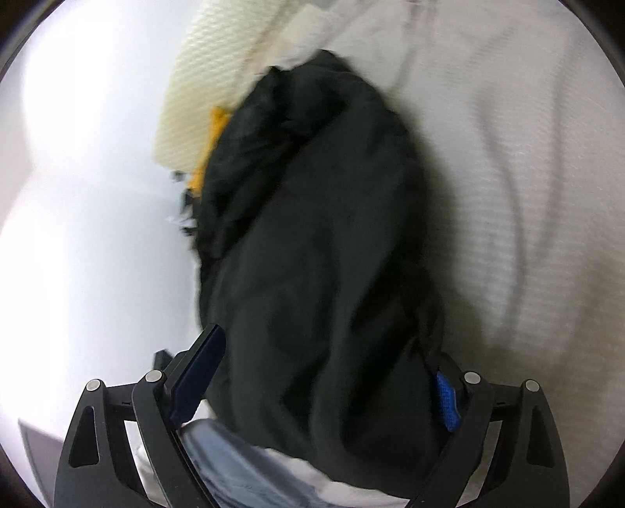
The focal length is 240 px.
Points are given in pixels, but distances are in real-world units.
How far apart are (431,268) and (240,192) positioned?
0.301 meters

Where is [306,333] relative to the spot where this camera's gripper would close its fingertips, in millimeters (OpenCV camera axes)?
(-5, 22, 59)

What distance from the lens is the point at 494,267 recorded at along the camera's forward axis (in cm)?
11.6

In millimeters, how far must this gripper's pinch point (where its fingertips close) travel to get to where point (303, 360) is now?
63

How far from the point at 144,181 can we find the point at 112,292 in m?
0.921

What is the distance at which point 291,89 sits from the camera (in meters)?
0.262

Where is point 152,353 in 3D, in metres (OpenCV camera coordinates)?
(-1.053, 0.610, 1.248)

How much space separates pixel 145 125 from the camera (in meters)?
1.089

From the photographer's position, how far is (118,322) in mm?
1172

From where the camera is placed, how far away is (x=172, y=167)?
1362mm

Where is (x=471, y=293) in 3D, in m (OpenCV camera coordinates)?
(0.099, 0.020, 0.125)

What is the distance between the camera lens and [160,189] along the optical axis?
1657mm

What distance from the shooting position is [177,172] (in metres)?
1.507

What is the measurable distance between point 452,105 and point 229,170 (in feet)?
1.009

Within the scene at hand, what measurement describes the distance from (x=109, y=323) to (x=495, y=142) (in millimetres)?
1839

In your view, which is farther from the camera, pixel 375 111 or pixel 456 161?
pixel 375 111

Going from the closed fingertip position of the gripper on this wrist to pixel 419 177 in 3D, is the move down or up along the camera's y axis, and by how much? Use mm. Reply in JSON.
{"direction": "up", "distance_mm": 94}

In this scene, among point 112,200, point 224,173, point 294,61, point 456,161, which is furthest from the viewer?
point 112,200

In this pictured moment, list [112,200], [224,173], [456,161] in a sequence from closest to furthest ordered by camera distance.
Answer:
[456,161], [224,173], [112,200]

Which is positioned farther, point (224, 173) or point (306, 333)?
point (224, 173)

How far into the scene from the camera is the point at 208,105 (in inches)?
39.83

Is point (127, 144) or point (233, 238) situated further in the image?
point (127, 144)

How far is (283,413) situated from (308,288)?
10.6 cm

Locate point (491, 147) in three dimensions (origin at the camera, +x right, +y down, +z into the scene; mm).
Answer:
(130, -82, 123)

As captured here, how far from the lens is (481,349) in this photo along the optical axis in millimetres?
110

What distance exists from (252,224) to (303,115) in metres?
0.198

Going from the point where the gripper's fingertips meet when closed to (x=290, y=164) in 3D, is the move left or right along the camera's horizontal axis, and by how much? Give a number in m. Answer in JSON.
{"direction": "left", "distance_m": 0.030}
